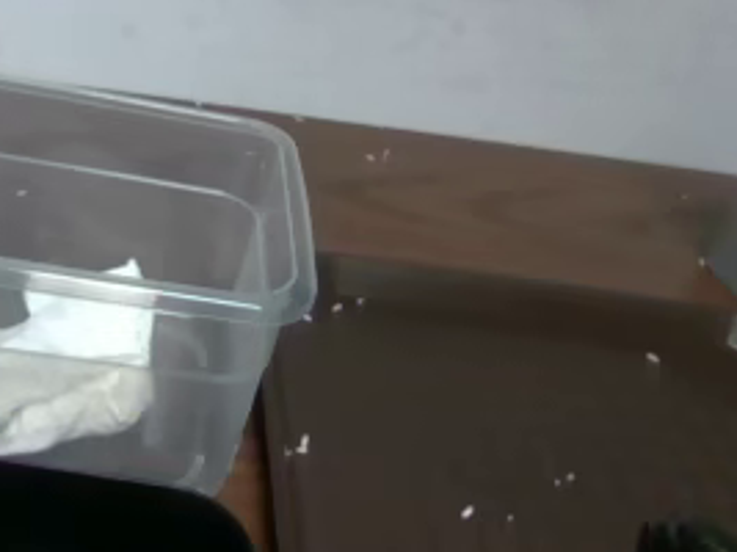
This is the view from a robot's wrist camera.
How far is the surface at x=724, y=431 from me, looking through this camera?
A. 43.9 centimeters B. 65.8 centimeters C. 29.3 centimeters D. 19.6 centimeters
A.

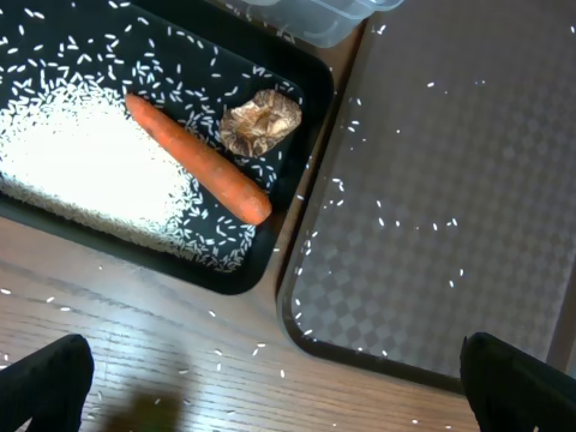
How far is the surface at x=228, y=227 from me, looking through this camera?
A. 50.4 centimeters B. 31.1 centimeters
B.

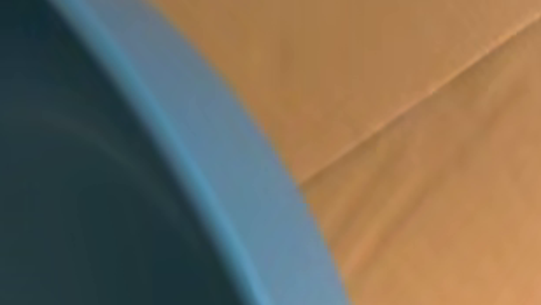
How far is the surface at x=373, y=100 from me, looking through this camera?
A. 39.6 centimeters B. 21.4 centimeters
A.

